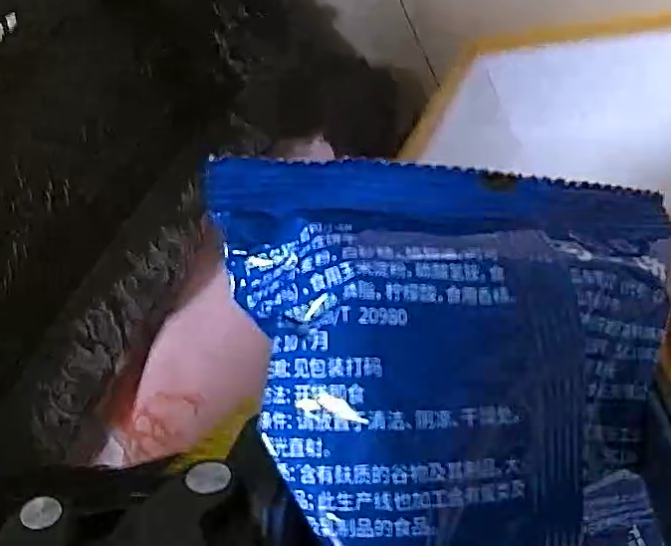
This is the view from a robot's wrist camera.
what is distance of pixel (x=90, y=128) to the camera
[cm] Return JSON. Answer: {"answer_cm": 56.1}
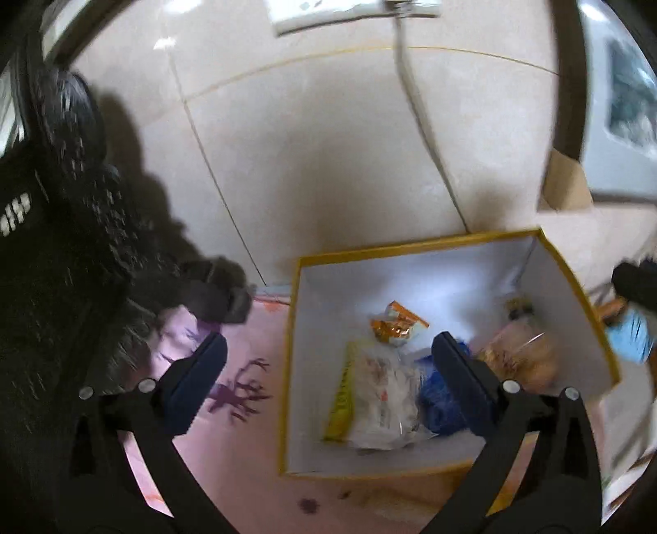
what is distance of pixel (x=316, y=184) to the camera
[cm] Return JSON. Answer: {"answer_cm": 29.9}
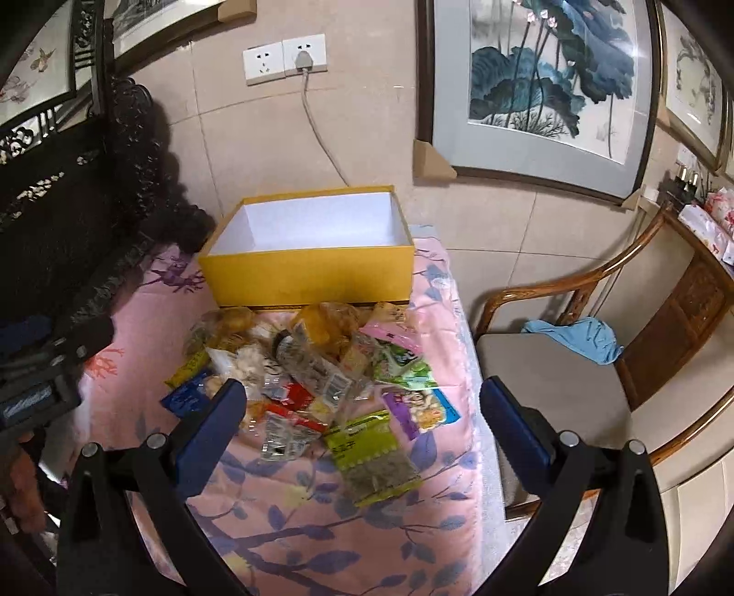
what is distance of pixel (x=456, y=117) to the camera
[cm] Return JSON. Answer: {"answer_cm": 44.1}
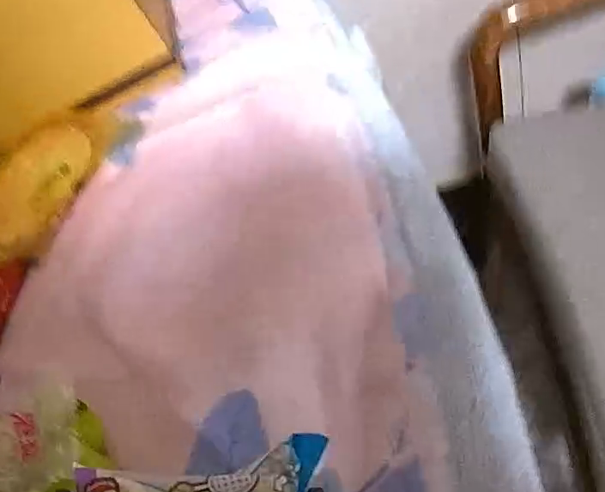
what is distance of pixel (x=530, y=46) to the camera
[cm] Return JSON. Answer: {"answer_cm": 64.2}
